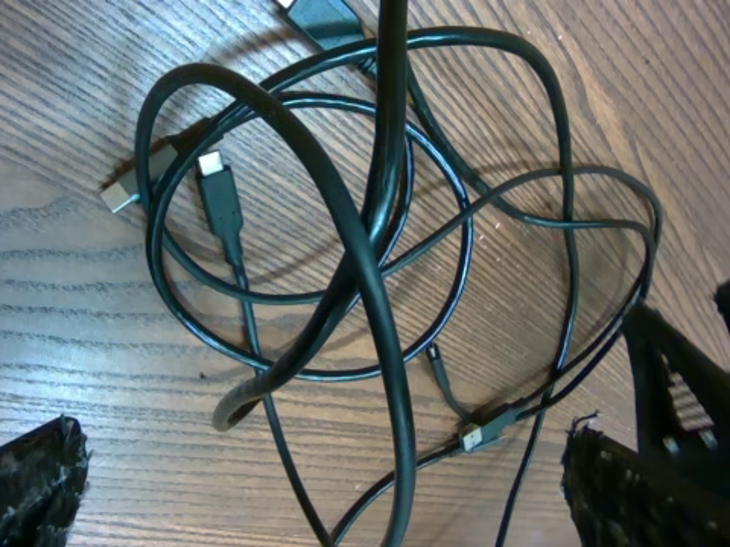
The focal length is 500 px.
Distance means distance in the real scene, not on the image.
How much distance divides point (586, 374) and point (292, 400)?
8.84 inches

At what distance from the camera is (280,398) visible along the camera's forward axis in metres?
0.23

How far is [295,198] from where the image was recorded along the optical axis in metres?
0.19

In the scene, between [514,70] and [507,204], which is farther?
[507,204]

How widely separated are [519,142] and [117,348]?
0.20m

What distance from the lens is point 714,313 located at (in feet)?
1.39

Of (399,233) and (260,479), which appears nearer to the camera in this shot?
(399,233)

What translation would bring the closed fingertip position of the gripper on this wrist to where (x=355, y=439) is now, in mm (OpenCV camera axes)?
(2, 55, 168)

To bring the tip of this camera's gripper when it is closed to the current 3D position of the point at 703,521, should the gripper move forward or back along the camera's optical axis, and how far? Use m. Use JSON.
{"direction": "back", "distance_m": 0.030}

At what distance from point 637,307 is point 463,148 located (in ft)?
0.39

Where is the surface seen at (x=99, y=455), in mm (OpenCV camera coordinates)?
(-106, 73, 190)

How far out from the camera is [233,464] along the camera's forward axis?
22.7 cm

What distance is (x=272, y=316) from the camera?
20.5cm

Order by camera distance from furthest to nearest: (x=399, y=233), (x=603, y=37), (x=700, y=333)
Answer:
(x=700, y=333)
(x=603, y=37)
(x=399, y=233)

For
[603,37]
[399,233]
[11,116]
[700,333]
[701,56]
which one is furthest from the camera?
[700,333]

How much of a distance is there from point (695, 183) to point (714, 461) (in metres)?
0.20

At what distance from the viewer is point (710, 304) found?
414 millimetres

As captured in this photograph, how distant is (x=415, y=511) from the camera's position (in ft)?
1.05

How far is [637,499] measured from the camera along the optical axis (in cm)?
7.7

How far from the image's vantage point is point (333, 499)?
10.77 inches

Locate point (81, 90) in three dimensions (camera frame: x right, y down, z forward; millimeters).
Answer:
(-84, -54, 140)

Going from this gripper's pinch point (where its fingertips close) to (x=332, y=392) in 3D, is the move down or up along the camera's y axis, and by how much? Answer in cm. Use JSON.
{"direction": "down", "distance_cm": 2.4}

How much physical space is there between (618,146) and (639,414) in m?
0.14

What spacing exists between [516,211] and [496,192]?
0.85 inches

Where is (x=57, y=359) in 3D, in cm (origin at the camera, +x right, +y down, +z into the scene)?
(-10.9, 3.0, 16.7)

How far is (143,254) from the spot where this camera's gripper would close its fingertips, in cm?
10.9

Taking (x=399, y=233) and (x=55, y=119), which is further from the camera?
(x=399, y=233)
